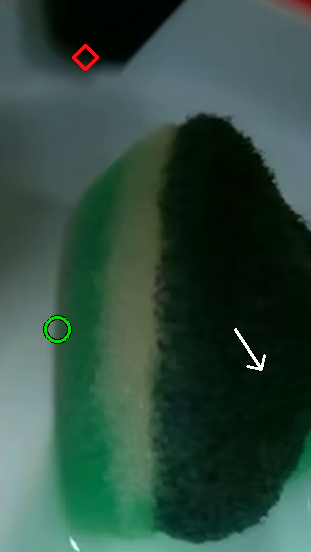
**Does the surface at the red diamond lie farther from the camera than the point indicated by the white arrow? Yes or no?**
Yes.

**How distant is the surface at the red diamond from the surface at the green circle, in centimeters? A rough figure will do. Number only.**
5

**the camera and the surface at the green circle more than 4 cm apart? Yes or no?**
Yes.

